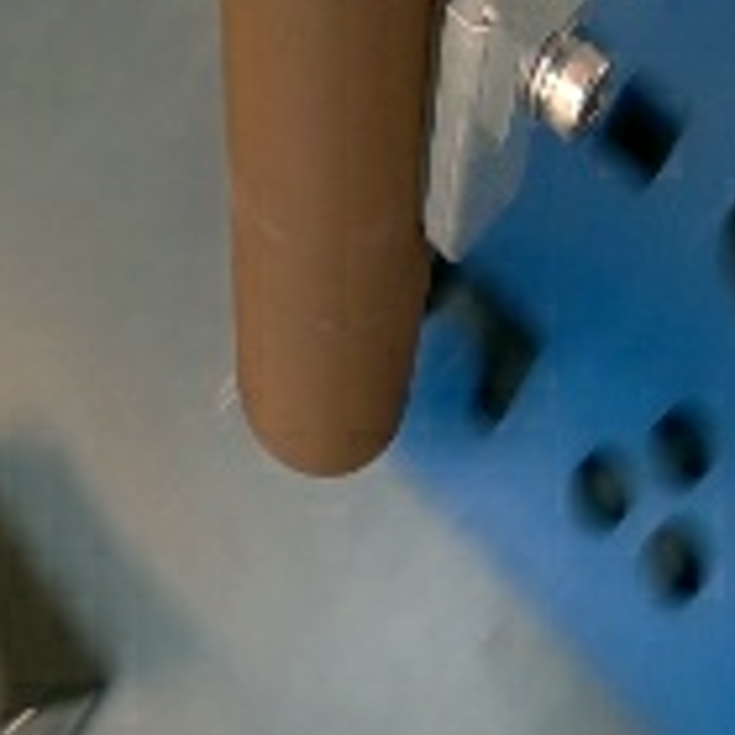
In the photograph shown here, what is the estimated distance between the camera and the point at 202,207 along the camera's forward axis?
366mm

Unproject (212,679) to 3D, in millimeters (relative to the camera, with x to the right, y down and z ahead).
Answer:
(-63, 95, 341)

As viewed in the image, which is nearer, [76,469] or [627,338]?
[627,338]

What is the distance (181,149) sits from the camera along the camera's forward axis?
0.37 m

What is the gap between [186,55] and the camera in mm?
376

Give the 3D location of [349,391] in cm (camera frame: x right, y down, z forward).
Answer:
(-0.4, 0.3, 16.9)

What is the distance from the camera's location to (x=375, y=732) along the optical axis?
325mm

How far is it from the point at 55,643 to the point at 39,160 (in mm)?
171

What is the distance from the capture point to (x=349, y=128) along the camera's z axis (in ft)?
0.41

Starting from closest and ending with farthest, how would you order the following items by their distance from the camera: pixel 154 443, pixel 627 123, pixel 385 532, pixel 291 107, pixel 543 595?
pixel 291 107 < pixel 543 595 < pixel 627 123 < pixel 385 532 < pixel 154 443

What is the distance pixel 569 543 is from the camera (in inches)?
10.54

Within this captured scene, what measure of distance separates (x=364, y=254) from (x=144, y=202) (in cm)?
25.4

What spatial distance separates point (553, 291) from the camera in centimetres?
27.7

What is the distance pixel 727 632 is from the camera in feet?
0.84

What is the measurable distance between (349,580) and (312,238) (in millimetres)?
207

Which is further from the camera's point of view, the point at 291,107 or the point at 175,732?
the point at 175,732

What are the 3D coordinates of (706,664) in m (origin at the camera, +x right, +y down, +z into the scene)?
(0.101, 0.066, 0.256)

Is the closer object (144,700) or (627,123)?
(627,123)

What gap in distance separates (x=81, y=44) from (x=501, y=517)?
0.881 ft

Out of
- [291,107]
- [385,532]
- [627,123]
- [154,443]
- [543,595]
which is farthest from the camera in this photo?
[154,443]

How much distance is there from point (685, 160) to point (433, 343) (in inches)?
3.75

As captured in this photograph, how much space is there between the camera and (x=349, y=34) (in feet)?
0.38

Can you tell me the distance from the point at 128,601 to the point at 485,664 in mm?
150
